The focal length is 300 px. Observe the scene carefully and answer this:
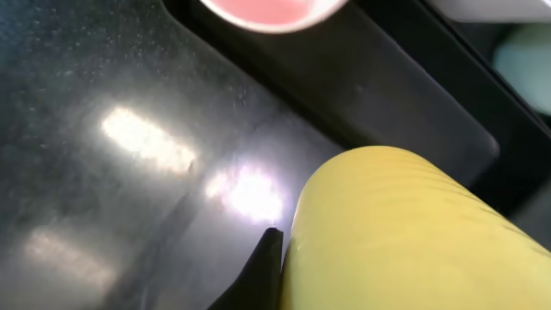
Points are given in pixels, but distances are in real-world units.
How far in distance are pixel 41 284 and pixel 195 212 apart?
5.07 inches

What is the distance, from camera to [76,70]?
18.7 cm

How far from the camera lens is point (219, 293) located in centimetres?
24.1

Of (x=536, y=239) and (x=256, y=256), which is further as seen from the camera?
(x=536, y=239)

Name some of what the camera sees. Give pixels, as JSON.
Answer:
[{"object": "pink cup", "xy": [270, 1]}, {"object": "yellow cup", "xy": [416, 238]}]

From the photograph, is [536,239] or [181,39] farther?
[536,239]

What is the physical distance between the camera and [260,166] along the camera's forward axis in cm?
21.8

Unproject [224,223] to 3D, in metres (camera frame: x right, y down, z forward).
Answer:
(-0.039, 0.052, 0.226)

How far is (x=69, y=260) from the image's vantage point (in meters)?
0.219

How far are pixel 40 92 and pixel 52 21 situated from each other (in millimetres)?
45

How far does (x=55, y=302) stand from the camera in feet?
0.739

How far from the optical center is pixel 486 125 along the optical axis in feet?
0.755

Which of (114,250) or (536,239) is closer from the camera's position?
(114,250)

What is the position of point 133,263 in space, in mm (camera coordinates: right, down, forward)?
(-108, 83, 225)

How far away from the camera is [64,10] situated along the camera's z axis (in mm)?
178

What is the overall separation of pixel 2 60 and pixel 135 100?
80 mm

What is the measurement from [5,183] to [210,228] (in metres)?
0.142

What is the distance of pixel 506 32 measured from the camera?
0.212m
